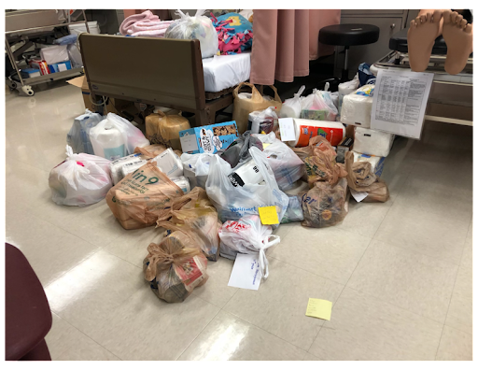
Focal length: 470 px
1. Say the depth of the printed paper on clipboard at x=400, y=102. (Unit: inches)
The printed paper on clipboard at x=400, y=102 sits about 77.5 inches away.
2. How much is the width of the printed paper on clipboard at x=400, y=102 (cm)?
Just about 22.3 centimeters.
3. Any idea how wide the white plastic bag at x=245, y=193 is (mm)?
Roughly 332 millimeters.
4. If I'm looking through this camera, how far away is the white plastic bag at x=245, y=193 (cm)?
I'd say 188.1 centimeters.
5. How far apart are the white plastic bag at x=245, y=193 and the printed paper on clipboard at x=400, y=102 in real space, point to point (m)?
Estimated: 0.755 meters.
